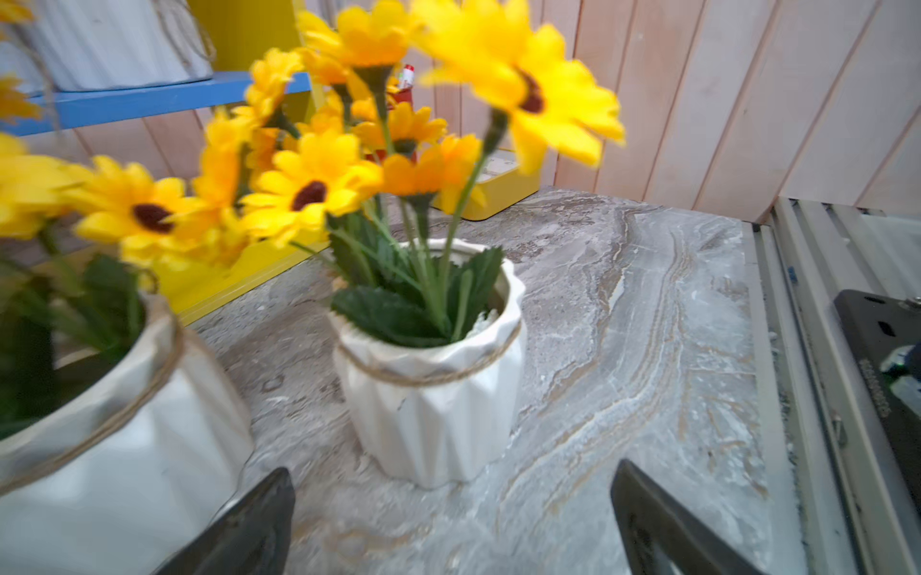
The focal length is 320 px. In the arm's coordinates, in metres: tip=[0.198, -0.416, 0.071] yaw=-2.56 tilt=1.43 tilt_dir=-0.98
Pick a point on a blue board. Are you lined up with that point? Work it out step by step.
Blue board: at (84, 109)
Where the gripper would land if lowered vertically: (459, 564)
Gap right in the image ≈ -0.196 m
Gap up in the image ≈ 0.147 m
Image right, in the arm's axes = (cos(yaw), sin(yaw)) = (cos(-2.56), sin(-2.56)) = (-0.836, -0.549)
Image up, in the arm's axes = (-sin(yaw), cos(yaw)) = (0.549, -0.836)
Move = gap right * image right + gap up * image up = -0.196 * (-0.836, -0.549) + 0.147 * (0.549, -0.836) = (0.245, -0.015) m
Goal = tip + move = (0.198, -0.416) + (0.245, -0.015) = (0.443, -0.431) m
Distance to move = sqrt(0.245^2 + (-0.015)^2) = 0.245 m
Lined up (within 0.02 m)? 0.245 >= 0.02, so no
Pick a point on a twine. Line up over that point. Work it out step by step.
Twine: at (398, 380)
Where the gripper would land if lowered vertically: (459, 564)
Gap right in the image ≈ -0.020 m
Gap up in the image ≈ 0.031 m
Image right, in the arm's axes = (cos(yaw), sin(yaw)) = (cos(-2.56), sin(-2.56)) = (-0.836, -0.549)
Image up, in the arm's axes = (-sin(yaw), cos(yaw)) = (0.549, -0.836)
Move = gap right * image right + gap up * image up = -0.020 * (-0.836, -0.549) + 0.031 * (0.549, -0.836) = (0.034, -0.015) m
Goal = tip + move = (0.198, -0.416) + (0.034, -0.015) = (0.232, -0.431) m
Distance to move = sqrt(0.034^2 + (-0.015)^2) = 0.037 m
Already lined up (within 0.02 m)? 0.037 >= 0.02, so no
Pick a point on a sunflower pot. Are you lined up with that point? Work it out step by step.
Sunflower pot: at (433, 402)
Where the gripper would land if lowered vertically: (459, 564)
Gap right in the image ≈ -0.008 m
Gap up in the image ≈ 0.028 m
Image right, in the arm's axes = (cos(yaw), sin(yaw)) = (cos(-2.56), sin(-2.56)) = (-0.836, -0.549)
Image up, in the arm's axes = (-sin(yaw), cos(yaw)) = (0.549, -0.836)
Move = gap right * image right + gap up * image up = -0.008 * (-0.836, -0.549) + 0.028 * (0.549, -0.836) = (0.022, -0.019) m
Goal = tip + move = (0.198, -0.416) + (0.022, -0.019) = (0.220, -0.435) m
Distance to move = sqrt(0.022^2 + (-0.019)^2) = 0.029 m
Lined up (within 0.02 m)? 0.029 >= 0.02, so no
